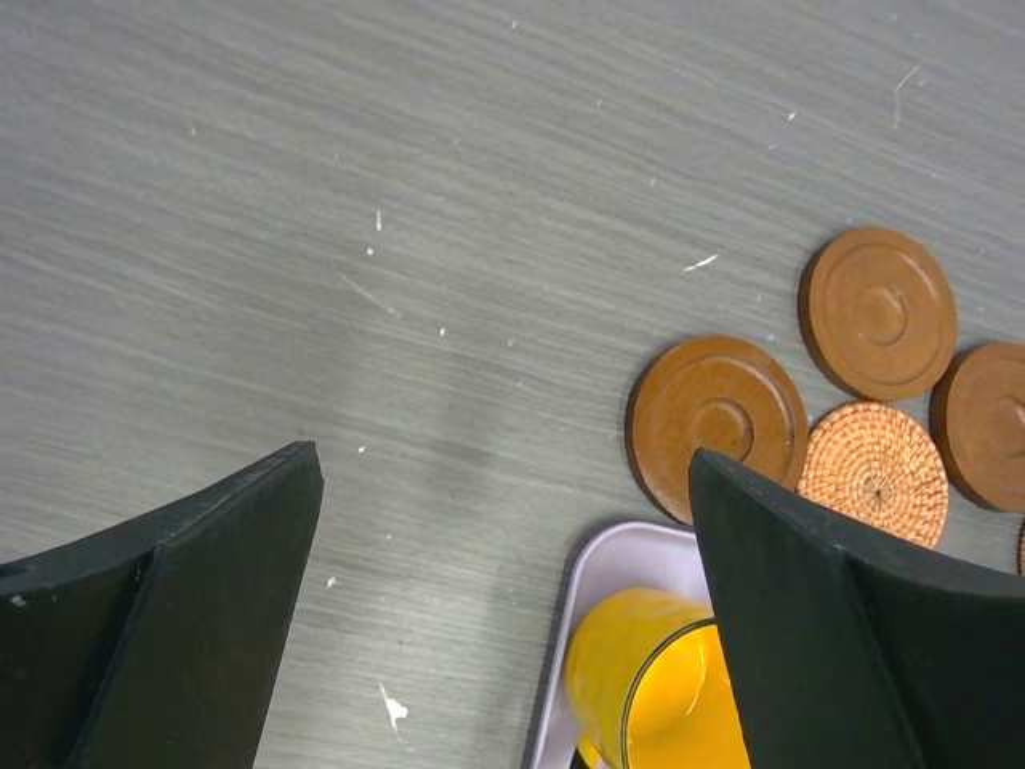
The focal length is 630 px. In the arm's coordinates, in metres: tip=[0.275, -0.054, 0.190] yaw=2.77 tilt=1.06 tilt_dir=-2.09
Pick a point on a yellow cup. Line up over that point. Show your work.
Yellow cup: at (675, 704)
Spot straight below the gripper: (420, 475)
Gap right in the picture ~ 0.129 m
Gap up in the picture ~ -0.114 m
Picture right, in the arm's axes = (cos(yaw), sin(yaw)) = (cos(2.77), sin(2.77)) = (-0.932, 0.363)
Picture up, in the arm's axes = (-sin(yaw), cos(yaw)) = (-0.363, -0.932)
Move = gap right * picture right + gap up * picture up = 0.129 * (-0.932, 0.363) + (-0.114) * (-0.363, -0.932) = (-0.079, 0.153) m
Target = tip + move = (0.275, -0.054) + (-0.079, 0.153) = (0.196, 0.099) m
Length of the move = sqrt((-0.079)**2 + 0.153**2) = 0.172 m
Lined up before moving (within 0.02 m)? 0.172 >= 0.02, so no
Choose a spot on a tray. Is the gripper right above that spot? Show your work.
Tray: at (631, 553)
Spot straight below the gripper: (420, 475)
Gap right in the picture ~ 0.112 m
Gap up in the picture ~ -0.040 m
Picture right, in the arm's axes = (cos(yaw), sin(yaw)) = (cos(2.77), sin(2.77)) = (-0.932, 0.363)
Picture up, in the arm's axes = (-sin(yaw), cos(yaw)) = (-0.363, -0.932)
Move = gap right * picture right + gap up * picture up = 0.112 * (-0.932, 0.363) + (-0.040) * (-0.363, -0.932) = (-0.090, 0.078) m
Target = tip + move = (0.275, -0.054) + (-0.090, 0.078) = (0.185, 0.024) m
Length of the move = sqrt((-0.090)**2 + 0.078**2) = 0.119 m
Lined up (within 0.02 m)? 0.119 >= 0.02, so no
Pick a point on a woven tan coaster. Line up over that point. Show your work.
Woven tan coaster: at (873, 468)
Spot straight below the gripper: (420, 475)
Gap right in the picture ~ 0.269 m
Gap up in the picture ~ 0.006 m
Picture right, in the arm's axes = (cos(yaw), sin(yaw)) = (cos(2.77), sin(2.77)) = (-0.932, 0.363)
Picture up, in the arm's axes = (-sin(yaw), cos(yaw)) = (-0.363, -0.932)
Move = gap right * picture right + gap up * picture up = 0.269 * (-0.932, 0.363) + 0.006 * (-0.363, -0.932) = (-0.253, 0.092) m
Target = tip + move = (0.275, -0.054) + (-0.253, 0.092) = (0.022, 0.038) m
Length of the move = sqrt((-0.253)**2 + 0.092**2) = 0.269 m
Lined up before moving (within 0.02 m)? 0.269 >= 0.02, so no
